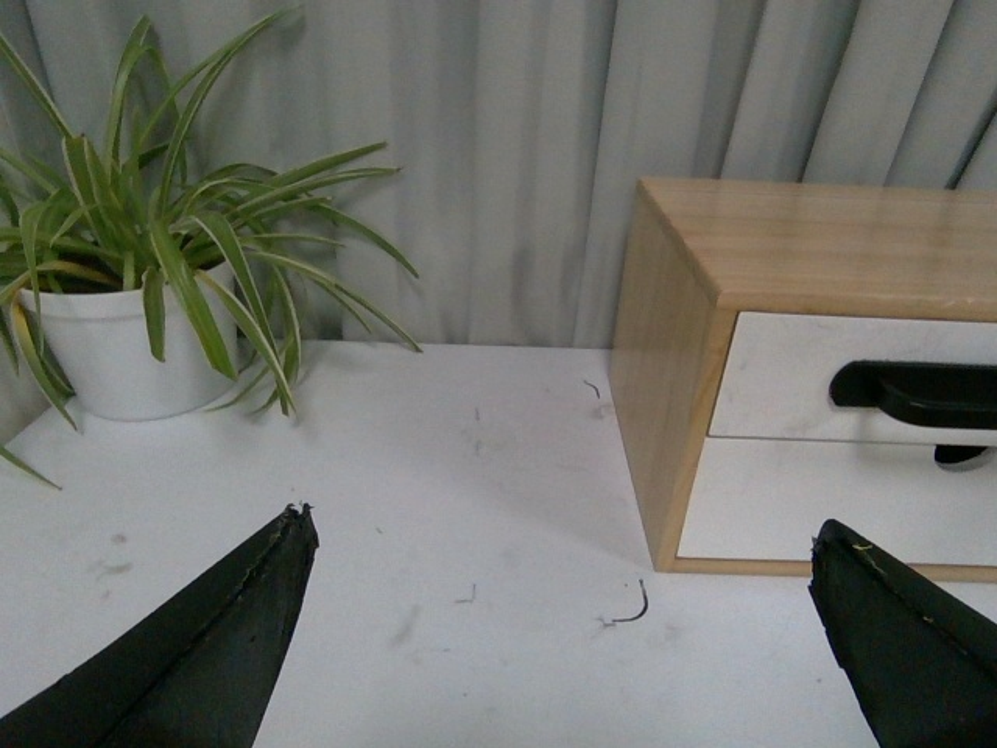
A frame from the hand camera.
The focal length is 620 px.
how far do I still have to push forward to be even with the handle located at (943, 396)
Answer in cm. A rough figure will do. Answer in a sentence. In the gripper's forward direction, the gap from the tips to the handle located at (943, 396) measures 20 cm.
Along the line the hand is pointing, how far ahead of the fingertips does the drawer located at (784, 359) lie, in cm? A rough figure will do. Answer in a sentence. Only counting the approach direction, the drawer located at (784, 359) is forward of the fingertip plane by 22 cm.
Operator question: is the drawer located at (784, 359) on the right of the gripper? yes
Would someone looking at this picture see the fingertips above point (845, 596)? Yes.
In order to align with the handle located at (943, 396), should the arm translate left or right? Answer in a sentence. The handle located at (943, 396) lies to the gripper's right.
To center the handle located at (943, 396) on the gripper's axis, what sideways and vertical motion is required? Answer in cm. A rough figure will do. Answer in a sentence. The sideways and vertical offset from the gripper's axis to the handle located at (943, 396) is 23 cm to the right and 10 cm down.
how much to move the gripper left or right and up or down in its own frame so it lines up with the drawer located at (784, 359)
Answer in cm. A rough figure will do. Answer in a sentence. The alignment correction needed for the drawer located at (784, 359) in the end effector's frame is 15 cm to the right and 9 cm down.
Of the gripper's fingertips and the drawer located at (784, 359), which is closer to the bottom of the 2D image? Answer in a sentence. The gripper's fingertips are closer to the bottom edge than the drawer located at (784, 359).
